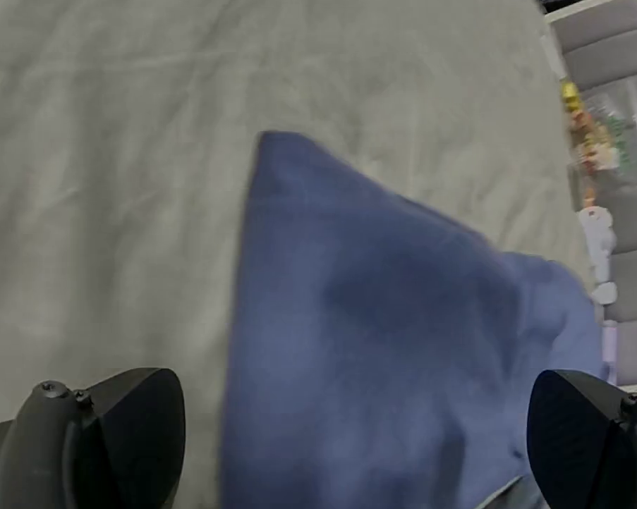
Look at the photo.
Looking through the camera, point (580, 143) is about seventy-four centimetres away.
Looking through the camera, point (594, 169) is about seventy-three centimetres away.
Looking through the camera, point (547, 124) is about fifty-seven centimetres away.
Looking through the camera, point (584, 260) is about sixty-six centimetres away.
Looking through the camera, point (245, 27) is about thirteen centimetres away.
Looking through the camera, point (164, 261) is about eleven centimetres away.
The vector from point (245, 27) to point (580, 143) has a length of eighty-seven centimetres.
